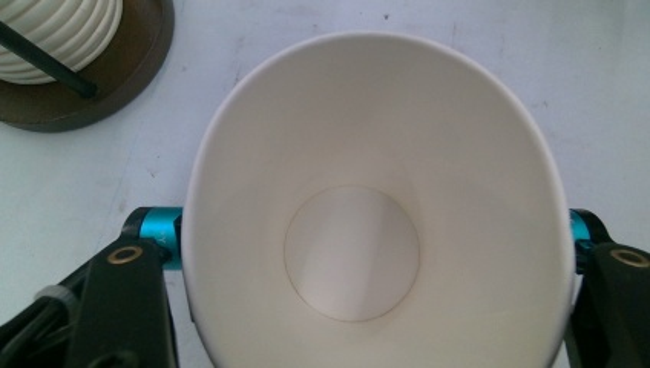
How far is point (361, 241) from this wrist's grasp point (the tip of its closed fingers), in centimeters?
1.5

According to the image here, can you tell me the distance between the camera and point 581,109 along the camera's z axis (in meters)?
0.146

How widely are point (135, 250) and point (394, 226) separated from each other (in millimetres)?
81

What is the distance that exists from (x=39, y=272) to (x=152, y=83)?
0.311 feet

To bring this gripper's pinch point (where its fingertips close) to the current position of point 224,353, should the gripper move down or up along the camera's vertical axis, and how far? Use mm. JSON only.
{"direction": "down", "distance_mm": 25}

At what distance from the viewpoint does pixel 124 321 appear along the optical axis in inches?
2.02

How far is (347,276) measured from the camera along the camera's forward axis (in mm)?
116

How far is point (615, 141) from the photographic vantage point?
14.2 centimetres

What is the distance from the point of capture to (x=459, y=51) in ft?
0.508

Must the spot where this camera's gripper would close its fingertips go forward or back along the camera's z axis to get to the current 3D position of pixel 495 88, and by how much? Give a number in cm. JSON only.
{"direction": "back", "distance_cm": 3.6}

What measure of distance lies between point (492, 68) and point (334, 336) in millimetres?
135

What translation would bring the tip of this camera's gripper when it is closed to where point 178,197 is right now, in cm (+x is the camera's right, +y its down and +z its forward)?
(-7.3, -0.2, 3.0)

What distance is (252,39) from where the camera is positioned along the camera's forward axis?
0.161m

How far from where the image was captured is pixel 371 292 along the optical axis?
114mm

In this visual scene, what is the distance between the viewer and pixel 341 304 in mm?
114

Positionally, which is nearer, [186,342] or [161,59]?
[186,342]

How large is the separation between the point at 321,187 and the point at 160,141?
82 millimetres

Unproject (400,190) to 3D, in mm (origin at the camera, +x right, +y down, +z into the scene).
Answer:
(26, 2, 113)

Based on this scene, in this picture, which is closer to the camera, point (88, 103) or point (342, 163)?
point (342, 163)

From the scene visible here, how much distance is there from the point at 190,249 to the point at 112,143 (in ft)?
0.368

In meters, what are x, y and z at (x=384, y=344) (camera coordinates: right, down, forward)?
(0.016, 0.045, 0.093)

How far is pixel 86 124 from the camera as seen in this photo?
0.498ft

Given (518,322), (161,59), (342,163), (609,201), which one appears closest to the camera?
(518,322)

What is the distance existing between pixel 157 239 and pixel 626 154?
181mm

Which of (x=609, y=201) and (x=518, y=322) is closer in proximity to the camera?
(x=518, y=322)

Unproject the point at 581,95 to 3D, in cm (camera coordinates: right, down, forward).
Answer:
(11.5, -3.9, 14.8)

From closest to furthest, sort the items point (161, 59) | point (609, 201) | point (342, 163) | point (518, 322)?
point (518, 322), point (342, 163), point (609, 201), point (161, 59)
